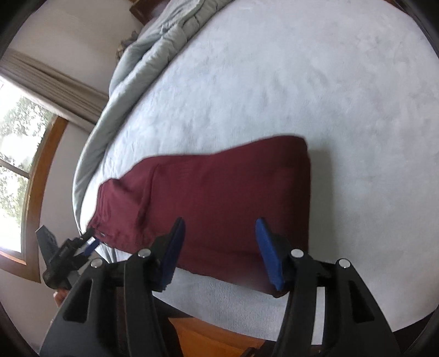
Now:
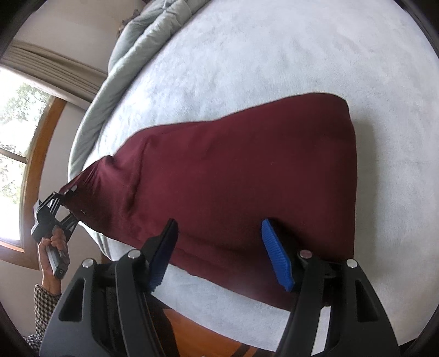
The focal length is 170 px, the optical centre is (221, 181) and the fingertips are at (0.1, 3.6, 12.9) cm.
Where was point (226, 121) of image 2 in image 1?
[218, 156]
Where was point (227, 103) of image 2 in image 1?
[218, 138]
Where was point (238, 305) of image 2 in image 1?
[232, 297]
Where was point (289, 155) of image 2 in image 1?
[262, 182]
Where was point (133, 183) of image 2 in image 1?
[144, 203]
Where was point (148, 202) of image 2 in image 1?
[158, 219]
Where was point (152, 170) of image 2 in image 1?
[161, 193]
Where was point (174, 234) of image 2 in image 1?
[182, 232]
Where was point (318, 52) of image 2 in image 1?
[293, 90]
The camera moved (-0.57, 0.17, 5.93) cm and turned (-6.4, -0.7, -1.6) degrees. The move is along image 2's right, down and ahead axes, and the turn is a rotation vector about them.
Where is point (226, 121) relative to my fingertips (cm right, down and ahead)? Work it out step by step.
In image 1: (218, 156)
Lens distortion: too large to triangulate
Estimated depth ≈ 16.5 cm
Right of the camera ≈ 0.6 cm
Down from the camera ≈ -6.1 cm
Offset = (right, down, depth) - fingertips = (0.6, -6.1, 16.5) - (0.1, 3.6, 12.9) = (0.5, -9.7, 3.6) cm
If I closed now, would that point be between the fingertips? no
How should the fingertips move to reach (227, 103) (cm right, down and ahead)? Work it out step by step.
In image 1: (218, 138)
Lens distortion: too large to triangulate
Estimated depth ≈ 21.8 cm
Right of the camera ≈ 0.8 cm
Down from the camera ≈ -10.8 cm
Offset = (right, down, depth) - fingertips = (0.8, -10.8, 21.8) - (0.1, 3.6, 12.9) = (0.7, -14.4, 8.9) cm
If I closed now, would that point be between the fingertips? no
